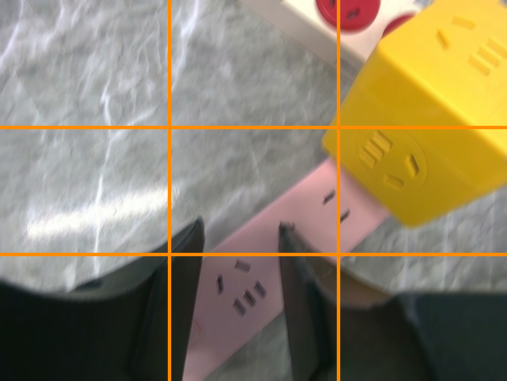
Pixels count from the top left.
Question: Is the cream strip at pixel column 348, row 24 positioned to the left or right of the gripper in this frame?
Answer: Right.

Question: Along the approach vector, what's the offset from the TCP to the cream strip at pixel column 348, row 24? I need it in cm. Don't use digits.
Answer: Ten centimetres.

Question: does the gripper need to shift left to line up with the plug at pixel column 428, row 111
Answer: No.

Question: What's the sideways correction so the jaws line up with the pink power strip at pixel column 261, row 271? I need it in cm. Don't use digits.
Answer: Right: one centimetre.

